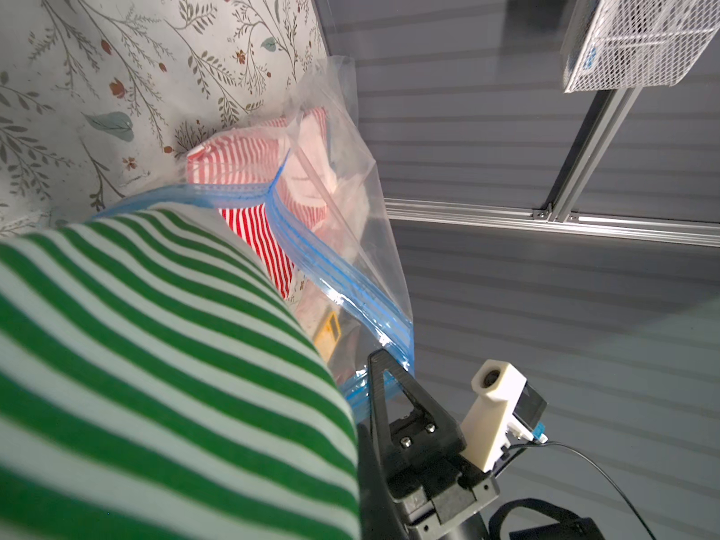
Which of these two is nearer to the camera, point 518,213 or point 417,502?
point 417,502

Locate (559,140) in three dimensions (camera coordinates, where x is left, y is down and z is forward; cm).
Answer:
(-37.1, -22.7, 58.8)

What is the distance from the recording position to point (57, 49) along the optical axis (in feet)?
0.595

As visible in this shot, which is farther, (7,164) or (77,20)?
(77,20)

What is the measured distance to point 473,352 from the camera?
2.172 ft

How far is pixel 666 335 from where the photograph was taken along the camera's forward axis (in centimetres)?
60.8

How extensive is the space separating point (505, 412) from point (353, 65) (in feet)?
1.874

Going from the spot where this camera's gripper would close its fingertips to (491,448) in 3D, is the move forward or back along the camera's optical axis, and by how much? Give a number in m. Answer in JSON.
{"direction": "forward", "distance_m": 0.134}

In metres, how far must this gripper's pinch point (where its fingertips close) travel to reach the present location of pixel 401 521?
0.127

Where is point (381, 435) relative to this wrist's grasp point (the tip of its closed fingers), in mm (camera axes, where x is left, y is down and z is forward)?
(-20, 59, 120)

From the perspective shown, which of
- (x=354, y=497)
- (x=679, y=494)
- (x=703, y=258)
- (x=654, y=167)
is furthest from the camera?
(x=703, y=258)

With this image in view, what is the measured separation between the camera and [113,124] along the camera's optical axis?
21.7 cm

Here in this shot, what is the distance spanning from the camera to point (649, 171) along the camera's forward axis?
592 millimetres

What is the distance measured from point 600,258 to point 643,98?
0.319 meters

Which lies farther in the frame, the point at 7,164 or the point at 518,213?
the point at 518,213

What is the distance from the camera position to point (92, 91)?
20.2cm

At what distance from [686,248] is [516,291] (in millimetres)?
344

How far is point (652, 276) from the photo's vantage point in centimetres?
66.0

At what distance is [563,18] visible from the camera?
43.3 cm

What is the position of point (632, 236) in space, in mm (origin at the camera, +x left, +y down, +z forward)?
(-593, -70, 697)

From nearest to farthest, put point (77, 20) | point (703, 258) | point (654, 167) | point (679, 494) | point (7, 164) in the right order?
1. point (7, 164)
2. point (77, 20)
3. point (679, 494)
4. point (654, 167)
5. point (703, 258)

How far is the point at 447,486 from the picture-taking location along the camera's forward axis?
19.1cm

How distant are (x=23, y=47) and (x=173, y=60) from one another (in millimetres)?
106

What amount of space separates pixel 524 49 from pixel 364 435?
581 millimetres

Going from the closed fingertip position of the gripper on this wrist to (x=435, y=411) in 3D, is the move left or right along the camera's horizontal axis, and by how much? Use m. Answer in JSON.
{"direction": "right", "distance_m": 0.060}

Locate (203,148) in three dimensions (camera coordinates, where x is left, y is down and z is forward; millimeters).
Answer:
(139, -101, 260)

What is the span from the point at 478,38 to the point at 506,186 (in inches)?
12.74
